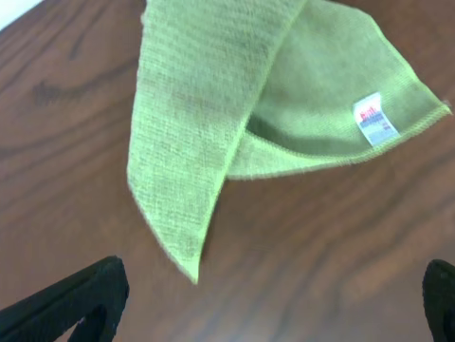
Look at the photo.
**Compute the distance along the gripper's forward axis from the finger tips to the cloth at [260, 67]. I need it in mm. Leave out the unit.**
147

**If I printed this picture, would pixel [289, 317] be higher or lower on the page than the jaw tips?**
lower

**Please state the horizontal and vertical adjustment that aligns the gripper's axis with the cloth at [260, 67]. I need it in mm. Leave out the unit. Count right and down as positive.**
(-8, -47)

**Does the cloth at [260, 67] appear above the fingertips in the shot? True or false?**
true

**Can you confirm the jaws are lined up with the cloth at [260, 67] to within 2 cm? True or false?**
false

